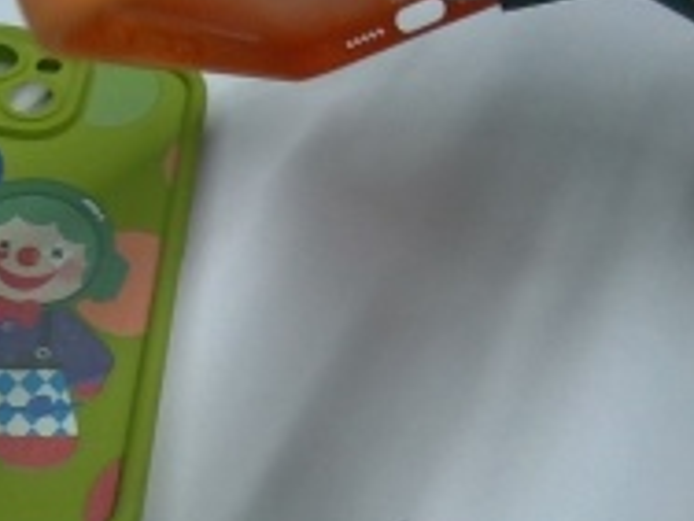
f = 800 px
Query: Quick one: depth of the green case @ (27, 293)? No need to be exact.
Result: 7 in
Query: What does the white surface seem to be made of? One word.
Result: Fabric
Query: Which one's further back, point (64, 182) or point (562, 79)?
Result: Point (562, 79)
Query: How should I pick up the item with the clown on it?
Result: Grip it gently by its side edges, since it looks light and may flex.
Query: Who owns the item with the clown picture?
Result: I can't tell who owns it from the photo.
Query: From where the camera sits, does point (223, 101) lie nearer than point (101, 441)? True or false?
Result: False
